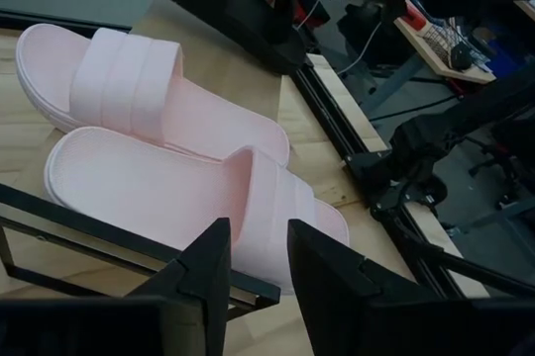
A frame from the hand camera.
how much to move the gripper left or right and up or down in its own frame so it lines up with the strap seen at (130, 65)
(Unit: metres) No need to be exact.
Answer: left: 0.09 metres; up: 0.06 metres
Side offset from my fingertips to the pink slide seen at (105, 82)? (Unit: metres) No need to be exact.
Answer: left: 0.10 metres
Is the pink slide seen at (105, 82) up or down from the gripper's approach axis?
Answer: up
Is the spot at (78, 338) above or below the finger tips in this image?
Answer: below
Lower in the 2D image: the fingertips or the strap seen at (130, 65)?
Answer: the fingertips
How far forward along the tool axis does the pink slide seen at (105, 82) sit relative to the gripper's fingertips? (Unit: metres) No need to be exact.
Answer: 0.15 metres
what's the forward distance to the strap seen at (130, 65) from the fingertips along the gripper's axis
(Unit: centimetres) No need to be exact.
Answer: 16 centimetres
